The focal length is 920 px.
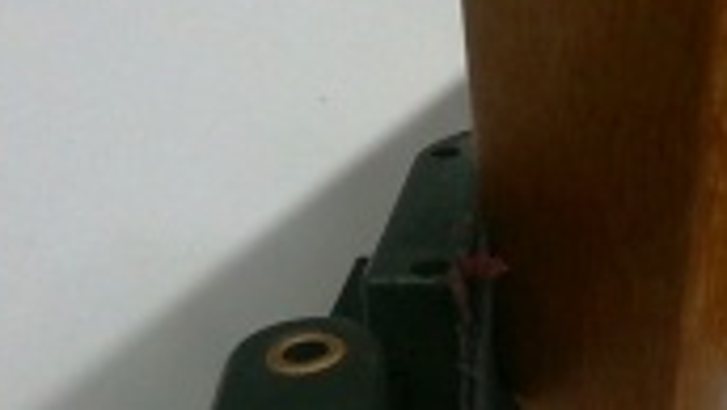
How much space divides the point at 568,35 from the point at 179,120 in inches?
5.40

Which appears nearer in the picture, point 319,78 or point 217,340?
point 217,340

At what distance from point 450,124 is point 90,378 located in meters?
0.085

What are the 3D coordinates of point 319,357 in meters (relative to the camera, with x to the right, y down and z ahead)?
(-0.003, 0.012, 0.075)

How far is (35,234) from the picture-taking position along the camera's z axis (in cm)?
17.2

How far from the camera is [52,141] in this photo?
0.612 ft

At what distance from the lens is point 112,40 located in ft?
0.678

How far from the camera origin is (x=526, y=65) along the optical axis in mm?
69

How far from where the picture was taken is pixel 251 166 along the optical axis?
7.30 inches

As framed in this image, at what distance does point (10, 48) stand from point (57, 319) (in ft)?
0.223

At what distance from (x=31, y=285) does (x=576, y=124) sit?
121 mm

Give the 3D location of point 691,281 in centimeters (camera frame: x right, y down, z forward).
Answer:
(2.5, 0.6, 6.8)

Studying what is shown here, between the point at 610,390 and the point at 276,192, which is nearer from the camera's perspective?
the point at 610,390

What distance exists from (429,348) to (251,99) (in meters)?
0.128

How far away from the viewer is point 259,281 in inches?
6.62

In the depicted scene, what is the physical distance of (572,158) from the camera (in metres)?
0.070

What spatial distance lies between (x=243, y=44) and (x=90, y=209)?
53 mm

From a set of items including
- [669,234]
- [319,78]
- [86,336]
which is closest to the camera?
[669,234]

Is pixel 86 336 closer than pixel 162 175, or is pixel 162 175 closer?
pixel 86 336

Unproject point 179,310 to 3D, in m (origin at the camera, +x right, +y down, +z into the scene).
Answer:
(-0.029, 0.017, 0.163)

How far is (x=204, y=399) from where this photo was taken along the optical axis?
0.153m

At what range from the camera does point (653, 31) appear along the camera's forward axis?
0.198ft

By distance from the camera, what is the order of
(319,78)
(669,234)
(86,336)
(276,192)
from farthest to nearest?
1. (319,78)
2. (276,192)
3. (86,336)
4. (669,234)
